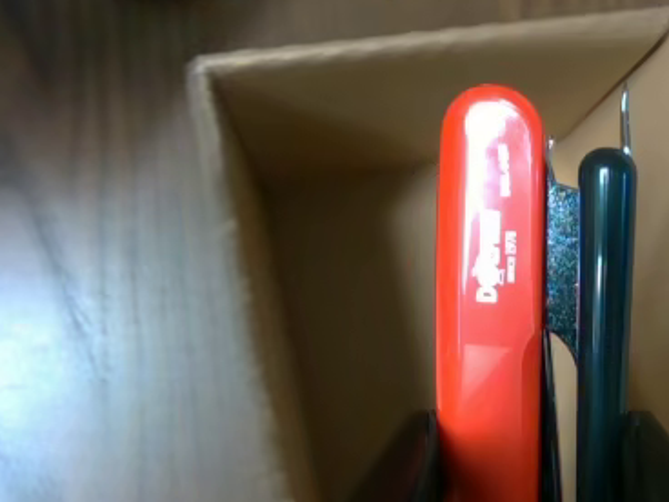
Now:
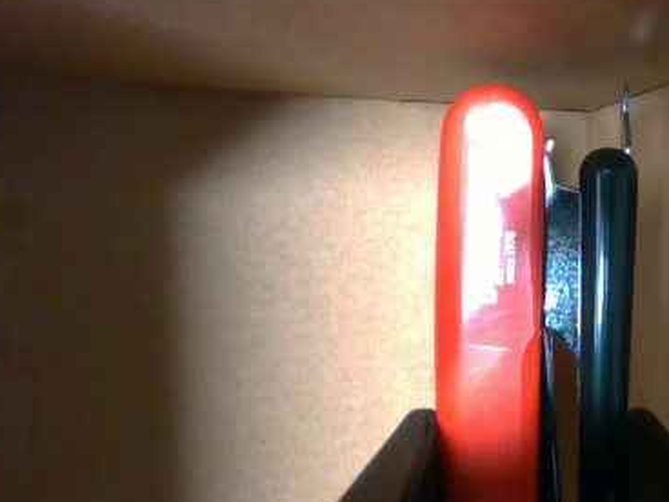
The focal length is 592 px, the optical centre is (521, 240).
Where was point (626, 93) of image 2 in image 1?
[573, 124]
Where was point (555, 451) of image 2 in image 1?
moved
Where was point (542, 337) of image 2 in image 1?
moved
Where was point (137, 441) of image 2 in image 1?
[391, 326]
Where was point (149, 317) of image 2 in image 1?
[386, 270]
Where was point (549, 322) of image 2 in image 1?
moved
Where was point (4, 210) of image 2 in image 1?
[323, 233]
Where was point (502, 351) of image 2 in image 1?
moved
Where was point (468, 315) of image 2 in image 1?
moved
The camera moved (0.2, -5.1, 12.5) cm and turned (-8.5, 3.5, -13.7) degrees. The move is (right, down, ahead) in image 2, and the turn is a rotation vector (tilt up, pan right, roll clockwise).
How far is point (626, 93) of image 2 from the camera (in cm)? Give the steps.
In image 1: (573, 124)
Lens distortion: small
Corrected for the turn = (573, 124) rotated by (8.5, -3.5, 13.7) degrees = (576, 43)
Shift in x = 576 − 626 = -50 px
Pixels from centre = 576 − 521 = 55 px
Depth = (focal length × move right − pixels from centre × move ahead) ÷ shift = (592 × 0.2 − 55 × 12.5) ÷ (-50) = (118.4 − 687.5) ÷ (-50) = -569.1 ÷ (-50) = 11.4 cm
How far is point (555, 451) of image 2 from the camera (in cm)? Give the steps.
In image 1: it moved, so can't triangulate
Depth by eye ≈ 8.4 cm
